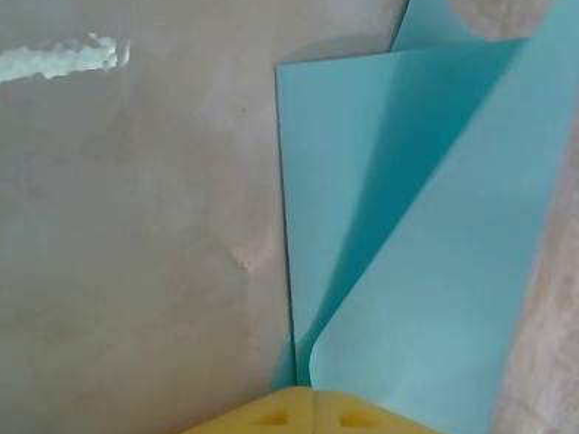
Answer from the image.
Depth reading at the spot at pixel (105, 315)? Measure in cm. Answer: 6.7 cm
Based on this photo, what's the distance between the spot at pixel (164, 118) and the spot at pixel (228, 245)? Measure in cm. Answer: 2.1 cm
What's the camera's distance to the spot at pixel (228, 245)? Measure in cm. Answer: 8.1 cm
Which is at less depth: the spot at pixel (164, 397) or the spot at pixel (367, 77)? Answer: The spot at pixel (164, 397)
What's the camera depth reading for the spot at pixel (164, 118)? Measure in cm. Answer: 6.9 cm
